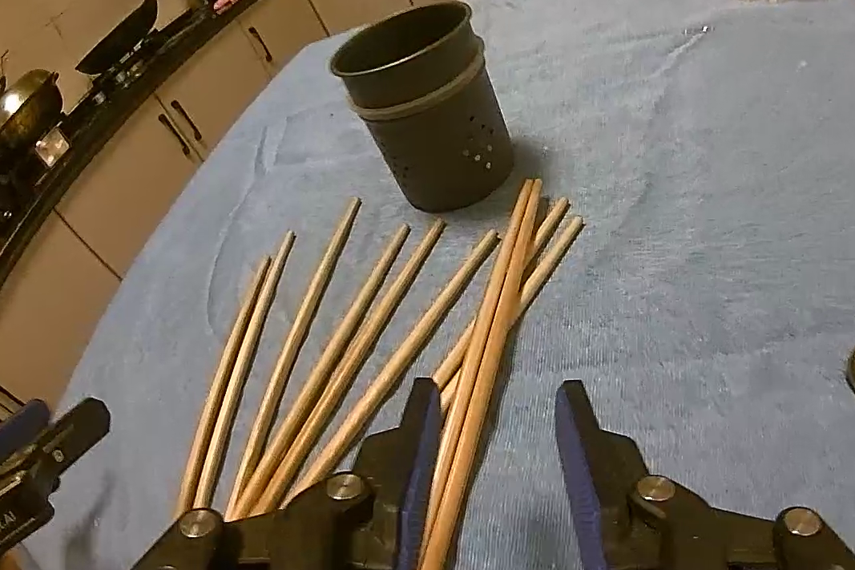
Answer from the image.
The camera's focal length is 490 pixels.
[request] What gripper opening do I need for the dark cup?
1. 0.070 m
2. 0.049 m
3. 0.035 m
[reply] 1
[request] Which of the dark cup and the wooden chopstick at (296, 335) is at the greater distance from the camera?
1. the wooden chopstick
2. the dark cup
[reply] 1
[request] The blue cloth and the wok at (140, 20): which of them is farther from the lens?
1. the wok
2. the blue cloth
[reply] 1
